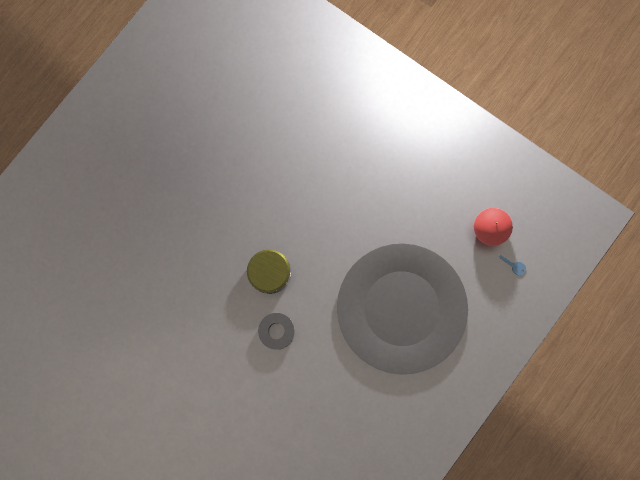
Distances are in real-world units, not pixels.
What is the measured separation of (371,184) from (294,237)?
0.19m

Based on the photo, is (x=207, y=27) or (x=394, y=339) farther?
(x=207, y=27)

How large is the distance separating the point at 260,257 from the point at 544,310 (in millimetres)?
561

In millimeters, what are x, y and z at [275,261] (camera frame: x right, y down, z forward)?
(-87, 42, 1434)

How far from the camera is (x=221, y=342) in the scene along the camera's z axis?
144.8 cm

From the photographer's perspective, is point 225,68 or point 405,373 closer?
point 405,373

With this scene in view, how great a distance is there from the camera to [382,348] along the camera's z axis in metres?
1.42

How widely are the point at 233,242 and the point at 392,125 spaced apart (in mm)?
402

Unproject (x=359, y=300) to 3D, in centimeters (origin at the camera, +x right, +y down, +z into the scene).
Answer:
(7.7, 11.9, 144.0)

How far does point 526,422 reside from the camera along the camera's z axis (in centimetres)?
215.7

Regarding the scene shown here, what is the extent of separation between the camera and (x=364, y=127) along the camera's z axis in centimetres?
150.6

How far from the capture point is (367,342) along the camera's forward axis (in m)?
1.42

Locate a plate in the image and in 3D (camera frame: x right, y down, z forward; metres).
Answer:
[402,309], at (0.161, 0.136, 1.436)

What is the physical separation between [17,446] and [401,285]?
2.668ft

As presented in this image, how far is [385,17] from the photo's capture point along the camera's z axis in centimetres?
239.1

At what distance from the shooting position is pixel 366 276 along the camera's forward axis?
144.5 centimetres

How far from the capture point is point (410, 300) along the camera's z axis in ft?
4.72
